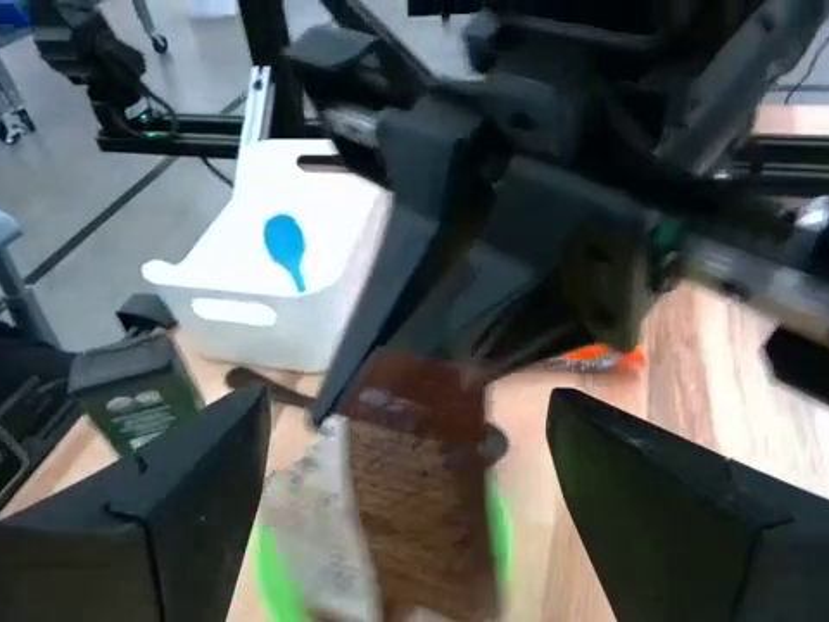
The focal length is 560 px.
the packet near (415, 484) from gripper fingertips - 2.2 centimetres
